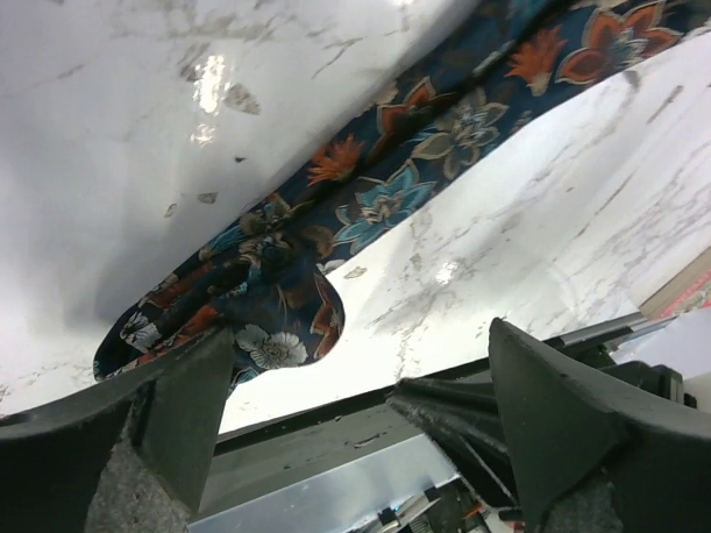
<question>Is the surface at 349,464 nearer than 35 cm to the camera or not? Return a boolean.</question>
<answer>False</answer>
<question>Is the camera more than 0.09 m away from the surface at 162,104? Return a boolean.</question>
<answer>True</answer>
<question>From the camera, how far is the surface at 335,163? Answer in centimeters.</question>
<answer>14.7 cm</answer>
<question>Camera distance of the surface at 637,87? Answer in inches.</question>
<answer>7.9 in</answer>
